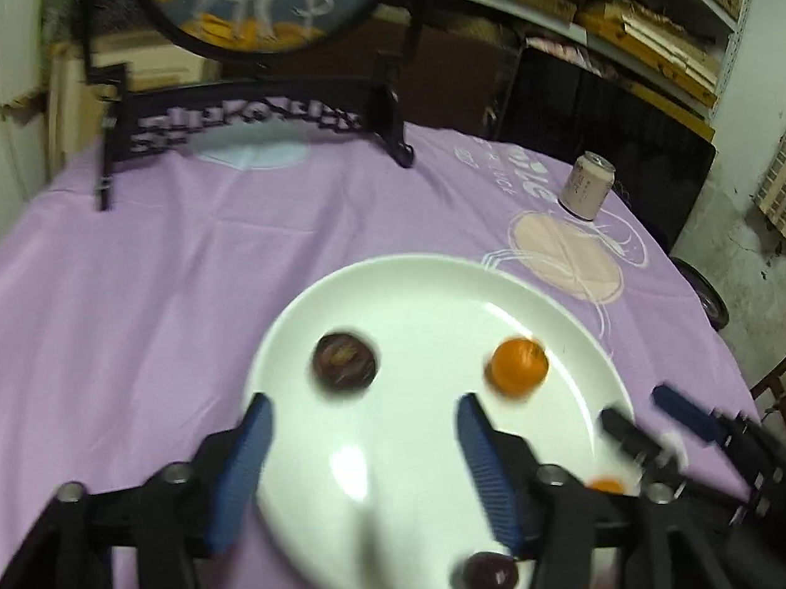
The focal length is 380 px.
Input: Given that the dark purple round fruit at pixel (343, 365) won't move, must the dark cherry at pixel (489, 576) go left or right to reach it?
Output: Left
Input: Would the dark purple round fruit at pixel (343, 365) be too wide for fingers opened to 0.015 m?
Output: Yes
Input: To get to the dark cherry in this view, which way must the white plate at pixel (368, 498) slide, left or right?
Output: Right
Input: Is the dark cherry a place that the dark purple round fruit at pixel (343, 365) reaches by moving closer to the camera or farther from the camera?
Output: Closer
